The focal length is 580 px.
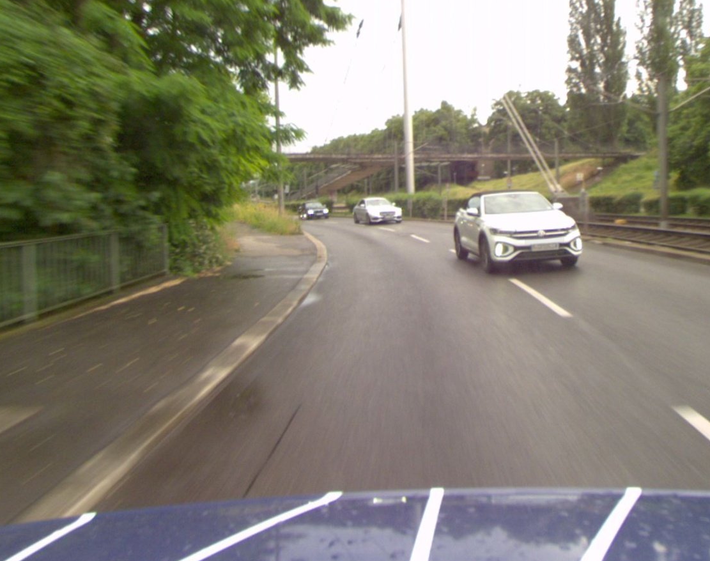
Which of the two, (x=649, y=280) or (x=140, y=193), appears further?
(x=140, y=193)

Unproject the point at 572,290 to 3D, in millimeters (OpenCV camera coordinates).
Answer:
(3420, 165, 8766)

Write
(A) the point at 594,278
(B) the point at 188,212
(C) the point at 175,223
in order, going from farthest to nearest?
(B) the point at 188,212
(C) the point at 175,223
(A) the point at 594,278

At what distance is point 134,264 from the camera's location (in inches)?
411

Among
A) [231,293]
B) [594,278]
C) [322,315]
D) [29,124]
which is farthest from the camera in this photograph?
[231,293]

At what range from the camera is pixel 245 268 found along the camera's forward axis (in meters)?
14.3

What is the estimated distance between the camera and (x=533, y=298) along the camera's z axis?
8.57 metres

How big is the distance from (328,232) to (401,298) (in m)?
18.2

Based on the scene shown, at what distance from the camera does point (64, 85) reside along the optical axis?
7.25 metres

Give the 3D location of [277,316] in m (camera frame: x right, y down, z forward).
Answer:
(-1.01, 0.47, 8.57)

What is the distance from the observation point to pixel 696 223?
21710 millimetres

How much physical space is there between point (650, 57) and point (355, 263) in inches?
2357

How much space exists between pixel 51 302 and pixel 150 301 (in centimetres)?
193

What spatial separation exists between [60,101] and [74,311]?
2.83 meters

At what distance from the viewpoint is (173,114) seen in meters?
9.12

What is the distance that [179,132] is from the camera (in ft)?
32.1

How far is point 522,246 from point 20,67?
8339 mm

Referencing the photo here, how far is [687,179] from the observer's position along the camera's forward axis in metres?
50.7

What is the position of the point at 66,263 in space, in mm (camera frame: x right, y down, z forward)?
(-4278, -326, 9619)

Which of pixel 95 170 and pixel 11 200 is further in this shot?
pixel 95 170

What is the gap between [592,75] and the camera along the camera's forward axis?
71466mm

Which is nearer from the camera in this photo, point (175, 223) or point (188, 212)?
point (175, 223)

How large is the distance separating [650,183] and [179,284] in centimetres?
5717
